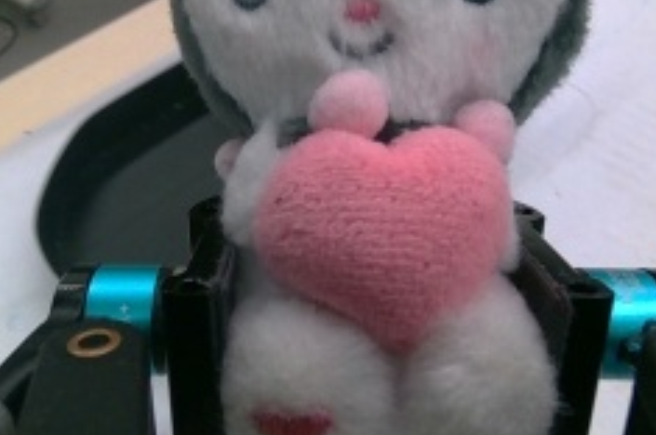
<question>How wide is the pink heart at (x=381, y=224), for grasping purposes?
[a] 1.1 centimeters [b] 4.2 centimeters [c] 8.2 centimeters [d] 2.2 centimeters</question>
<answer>[d]</answer>
